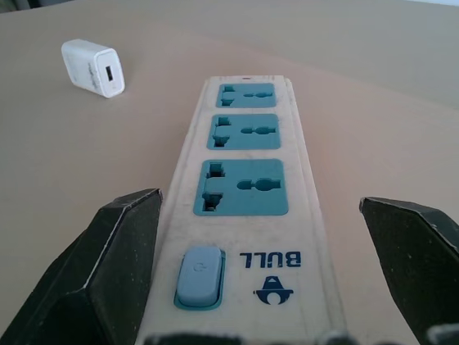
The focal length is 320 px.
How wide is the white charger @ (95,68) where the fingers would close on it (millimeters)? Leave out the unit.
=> 55
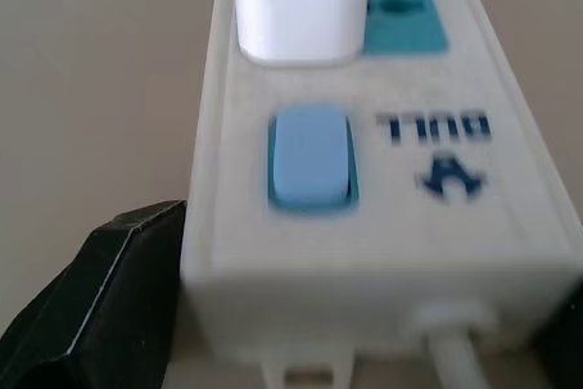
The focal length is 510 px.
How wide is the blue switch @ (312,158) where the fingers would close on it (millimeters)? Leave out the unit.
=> 14
